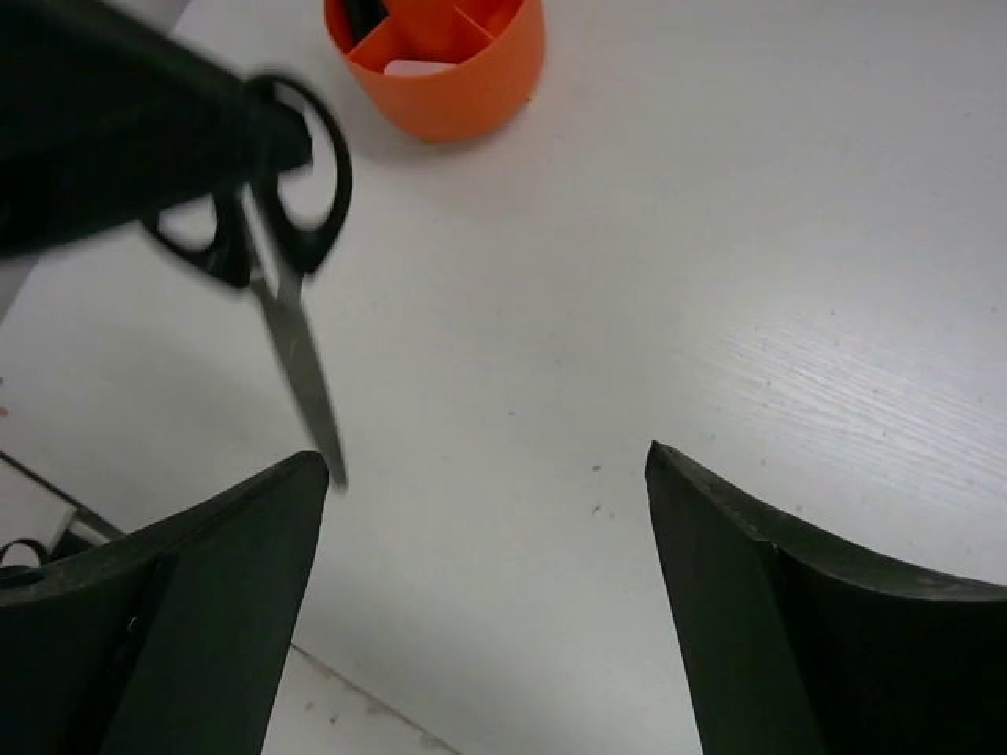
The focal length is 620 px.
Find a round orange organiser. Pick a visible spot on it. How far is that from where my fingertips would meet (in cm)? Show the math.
Where the fingertips would meet: at (484, 462), depth ≈ 14.9 cm
Round orange organiser: at (438, 24), depth ≈ 40.7 cm
Forward = object depth − fingertip depth = 40.7 − 14.9 = 25.8 cm
Right of the fingertips ≈ -4.0 cm
Down from the fingertips ≈ -25.6 cm
Distance = √(forward² + right² + down²) = √(25.8² + (-4.0)² + (-25.6)²) = 36.6 cm
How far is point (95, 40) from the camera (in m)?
0.144
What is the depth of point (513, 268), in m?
0.462
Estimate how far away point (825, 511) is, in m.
0.389
